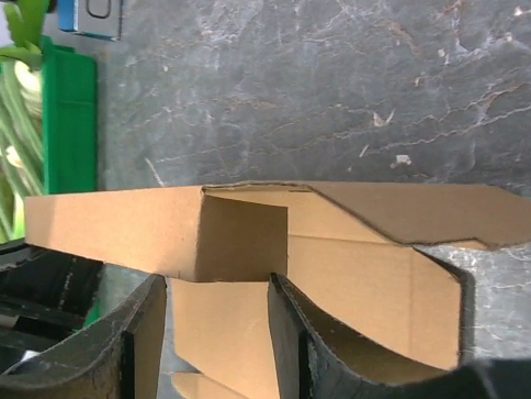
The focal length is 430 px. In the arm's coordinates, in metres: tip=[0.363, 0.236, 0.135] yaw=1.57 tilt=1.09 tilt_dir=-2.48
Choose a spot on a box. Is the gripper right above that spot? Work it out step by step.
Box: at (341, 240)
Going straight down, the gripper lands at: (389, 247)
Gap right in the picture ≈ -0.031 m
Gap up in the picture ≈ 0.001 m
Picture right, in the arm's axes = (cos(yaw), sin(yaw)) = (cos(1.57), sin(1.57)) = (0.001, 1.000)
Picture up, in the arm's axes = (-sin(yaw), cos(yaw)) = (-1.000, 0.001)
Move = gap right × picture right + gap up × picture up = -0.031 × (0.001, 1.000) + 0.001 × (-1.000, 0.001) = (-0.001, -0.031) m
Goal = tip + move = (0.363, 0.236) + (-0.001, -0.031) = (0.362, 0.205) m
Length of the move = √((-0.001)² + (-0.031)²) = 0.031 m
Lined up (within 0.02 m)? 0.031 ≥ 0.02, so no
